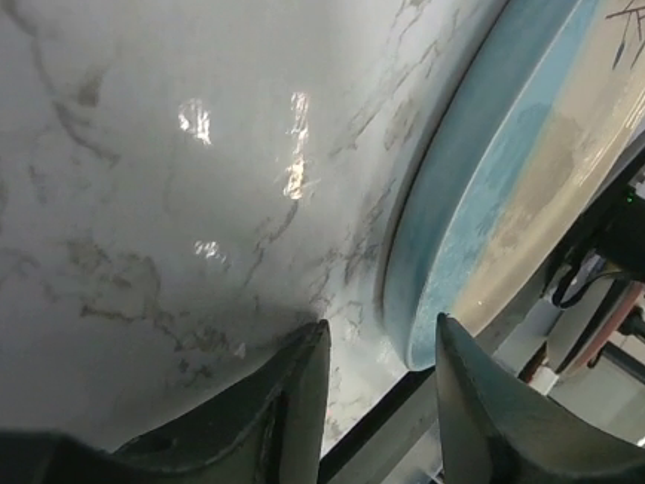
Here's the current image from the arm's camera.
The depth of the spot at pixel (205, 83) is 75 mm.
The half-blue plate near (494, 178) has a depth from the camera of 182 mm.
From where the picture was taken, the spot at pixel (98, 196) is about 73 mm away.
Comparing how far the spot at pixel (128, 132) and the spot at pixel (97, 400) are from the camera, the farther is the spot at pixel (97, 400).
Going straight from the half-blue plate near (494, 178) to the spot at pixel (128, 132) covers 136 mm.
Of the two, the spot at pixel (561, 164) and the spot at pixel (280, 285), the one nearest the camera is the spot at pixel (280, 285).
